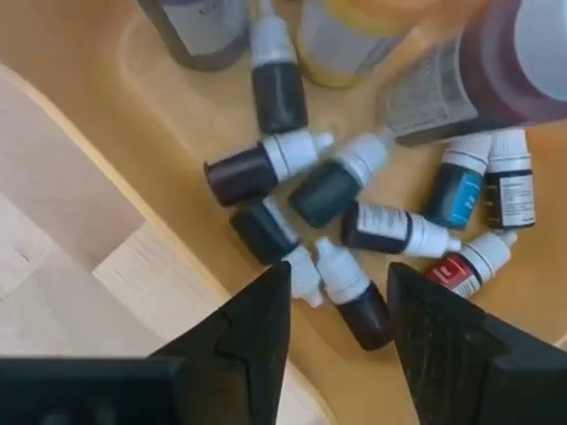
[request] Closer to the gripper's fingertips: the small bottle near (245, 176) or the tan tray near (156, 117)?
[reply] The small bottle
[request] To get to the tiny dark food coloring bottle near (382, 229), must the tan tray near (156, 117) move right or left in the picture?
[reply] Right
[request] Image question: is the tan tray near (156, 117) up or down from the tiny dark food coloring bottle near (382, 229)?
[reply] Up
